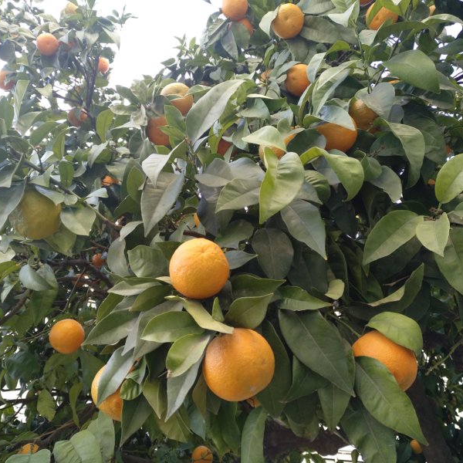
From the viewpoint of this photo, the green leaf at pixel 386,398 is 25.3 inches away.
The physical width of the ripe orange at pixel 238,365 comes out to 2.8 inches.
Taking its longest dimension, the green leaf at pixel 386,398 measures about 4.3 inches.
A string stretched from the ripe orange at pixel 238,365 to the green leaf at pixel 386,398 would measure 6.1 inches.
